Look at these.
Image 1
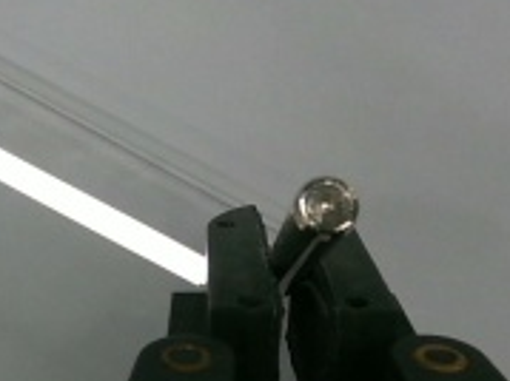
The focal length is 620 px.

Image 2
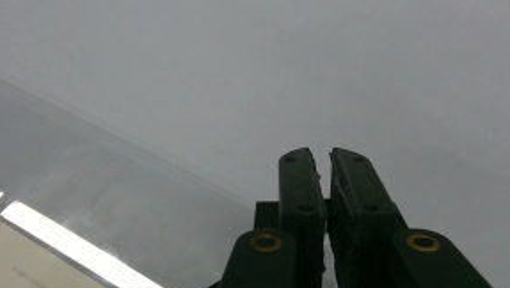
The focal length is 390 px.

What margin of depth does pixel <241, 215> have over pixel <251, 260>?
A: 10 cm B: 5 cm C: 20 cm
A
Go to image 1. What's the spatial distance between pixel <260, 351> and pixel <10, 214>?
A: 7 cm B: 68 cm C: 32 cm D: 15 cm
A
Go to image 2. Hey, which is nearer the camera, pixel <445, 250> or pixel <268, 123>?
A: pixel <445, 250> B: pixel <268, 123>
A
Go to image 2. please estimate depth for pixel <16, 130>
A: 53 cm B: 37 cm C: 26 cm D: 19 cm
D
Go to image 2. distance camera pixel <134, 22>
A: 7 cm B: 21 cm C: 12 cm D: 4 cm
B
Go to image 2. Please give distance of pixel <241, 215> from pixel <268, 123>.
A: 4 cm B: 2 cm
A
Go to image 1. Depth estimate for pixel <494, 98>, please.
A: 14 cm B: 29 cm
A
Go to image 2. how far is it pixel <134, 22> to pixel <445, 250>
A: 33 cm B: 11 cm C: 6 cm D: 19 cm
D
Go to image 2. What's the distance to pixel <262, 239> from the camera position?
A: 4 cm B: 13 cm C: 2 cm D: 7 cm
D
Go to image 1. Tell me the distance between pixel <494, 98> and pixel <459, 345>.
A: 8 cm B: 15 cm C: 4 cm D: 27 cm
A
